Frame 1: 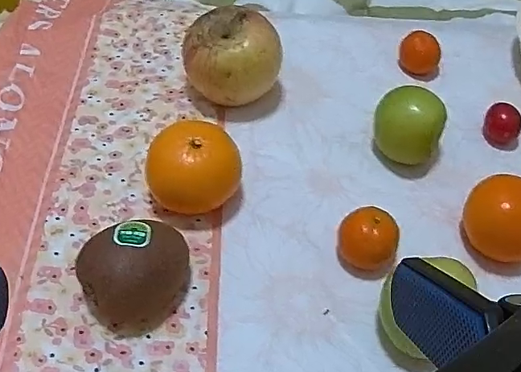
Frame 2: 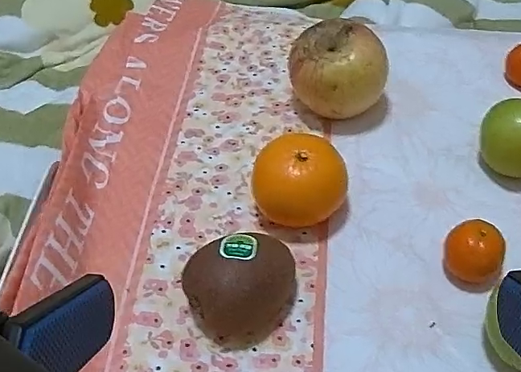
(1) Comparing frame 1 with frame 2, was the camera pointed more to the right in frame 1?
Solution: Yes.
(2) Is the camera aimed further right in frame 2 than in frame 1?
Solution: No.
